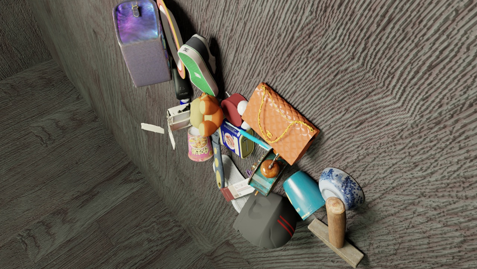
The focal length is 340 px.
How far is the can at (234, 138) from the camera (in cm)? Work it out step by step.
Endpoints: (219, 127), (250, 154)
Actual size ≈ 12.2 cm
Size in pixels = √((250 - 219)² + (154 - 127)²) = 41 px
Distance = focal length × actual size / size in pixels = 340 × 12.2 / 41 = 101.2 cm
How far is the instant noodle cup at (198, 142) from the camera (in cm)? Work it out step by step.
Endpoints: (196, 127), (196, 161)
Actual size ≈ 12.3 cm
Size in pixels = 161 - 127 = 34 px
Distance = focal length × actual size / size in pixels = 340 × 12.3 / 34 = 123.0 cm
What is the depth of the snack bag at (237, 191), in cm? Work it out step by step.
Endpoints: (224, 198), (252, 187)
Actual size ≈ 10.0 cm
Size in pixels = √((252 - 224)² + (198 - 187)²) = 30 px
Distance = focal length × actual size / size in pixels = 340 × 10.0 / 30 = 113.3 cm
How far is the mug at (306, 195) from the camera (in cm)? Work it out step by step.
Endpoints: (290, 175), (316, 210)
Actual size ≈ 11.2 cm
Size in pixels = √((316 - 290)² + (210 - 175)²) = 44 px
Distance = focal length × actual size / size in pixels = 340 × 11.2 / 44 = 86.5 cm
